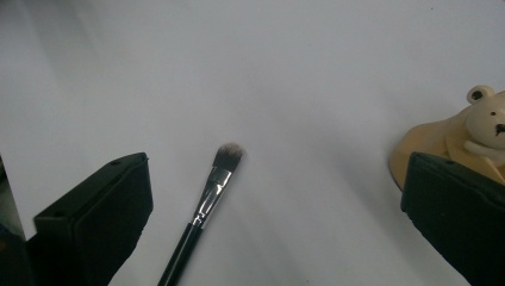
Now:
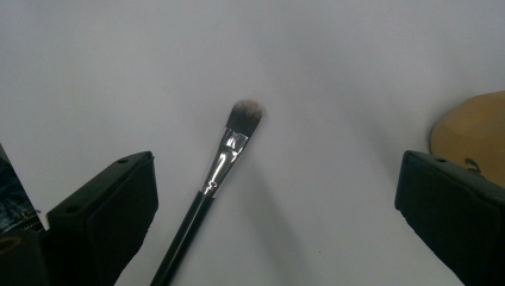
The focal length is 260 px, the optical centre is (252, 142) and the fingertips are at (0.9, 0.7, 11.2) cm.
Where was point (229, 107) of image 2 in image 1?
[214, 151]
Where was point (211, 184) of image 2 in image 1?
[198, 215]
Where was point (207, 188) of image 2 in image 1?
[196, 219]
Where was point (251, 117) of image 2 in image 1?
[233, 155]
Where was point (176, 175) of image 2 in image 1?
[167, 211]
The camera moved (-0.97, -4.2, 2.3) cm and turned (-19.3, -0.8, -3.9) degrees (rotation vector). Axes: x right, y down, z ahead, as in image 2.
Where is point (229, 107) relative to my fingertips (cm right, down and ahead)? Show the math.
In image 1: (214, 151)
Lens distortion: small
Corrected for the turn = (214, 151) rotated by (19.3, 0.8, 3.9) degrees = (219, 58)
Disparity in y = 58 - 107 = -49 px
Pixels from centre = 58 - 142 = -84 px
Depth = (focal length * move down - pixels from centre * move ahead) / disparity = (260 * (-4.2) - (-84) * 2.3) / (-49) = (-1092 - (-193.2)) / (-49) = -898.8 / (-49) = 18.3 cm
Right of the camera = (x - centre x) * depth / focal length = (229 - 252) * 18.3 / 260 = -1.6 cm
Down from the camera = (y - centre y) * depth / focal length = (107 - 142) * 18.3 / 260 = -2.5 cm
From the fingertips = (right, down, depth) - fingertips = (-1.6, -2.5, 18.3) - (0.9, 0.7, 11.2) = (-2.5, -3.2, 7.1) cm
Between the fingers? no
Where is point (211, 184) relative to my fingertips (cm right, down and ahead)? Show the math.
In image 1: (198, 215)
Lens distortion: small
Corrected for the turn = (198, 215) rotated by (19.3, 0.8, 3.9) degrees = (202, 122)
Disparity in y = 122 - 184 = -62 px
Pixels from centre = 122 - 142 = -20 px
Depth = (focal length * move down - pixels from centre * move ahead) / disparity = (260 * (-4.2) - (-20) * 2.3) / (-62) = (-1092 - (-46)) / (-62) = -1046 / (-62) = 16.9 cm
Right of the camera = (x - centre x) * depth / focal length = (211 - 252) * 16.9 / 260 = -2.7 cm
Down from the camera = (y - centre y) * depth / focal length = (184 - 142) * 16.9 / 260 = 2.7 cm
From the fingertips = (right, down, depth) - fingertips = (-2.7, 2.7, 16.9) - (0.9, 0.7, 11.2) = (-3.6, 2.0, 5.7) cm
Between the fingers? no
